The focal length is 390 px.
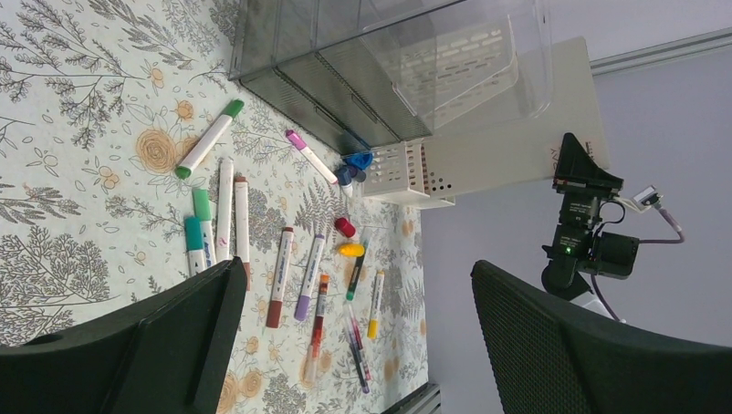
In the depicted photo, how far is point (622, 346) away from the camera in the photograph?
64 millimetres

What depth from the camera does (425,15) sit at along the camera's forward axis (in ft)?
1.115

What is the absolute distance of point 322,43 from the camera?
382 mm

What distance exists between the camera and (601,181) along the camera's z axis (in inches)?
24.83

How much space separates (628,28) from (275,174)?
2.593ft

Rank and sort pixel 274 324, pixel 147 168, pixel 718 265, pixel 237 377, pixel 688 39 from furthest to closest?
pixel 688 39 > pixel 718 265 > pixel 274 324 > pixel 237 377 > pixel 147 168

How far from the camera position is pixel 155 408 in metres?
0.084

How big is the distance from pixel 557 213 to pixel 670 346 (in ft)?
3.122

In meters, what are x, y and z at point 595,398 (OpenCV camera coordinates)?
(0.041, 0.034, 0.069)

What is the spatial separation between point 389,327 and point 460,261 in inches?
12.48

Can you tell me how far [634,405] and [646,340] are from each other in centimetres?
1.5

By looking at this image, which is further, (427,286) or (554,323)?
(427,286)

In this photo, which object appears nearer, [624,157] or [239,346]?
[239,346]

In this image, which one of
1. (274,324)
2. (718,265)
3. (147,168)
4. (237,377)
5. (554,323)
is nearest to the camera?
(554,323)

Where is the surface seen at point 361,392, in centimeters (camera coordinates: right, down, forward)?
(-0.7, 29.9, 62.3)

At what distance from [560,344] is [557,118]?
67.8 cm

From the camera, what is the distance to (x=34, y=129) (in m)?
0.261

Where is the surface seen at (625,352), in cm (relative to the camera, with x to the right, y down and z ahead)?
(4.1, 2.3, 6.1)

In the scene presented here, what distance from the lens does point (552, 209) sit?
3.049ft

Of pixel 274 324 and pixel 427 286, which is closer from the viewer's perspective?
pixel 274 324

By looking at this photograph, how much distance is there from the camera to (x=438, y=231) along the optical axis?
100.0 cm

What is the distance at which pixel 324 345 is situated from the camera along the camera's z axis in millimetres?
543

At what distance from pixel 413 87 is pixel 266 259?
262 millimetres
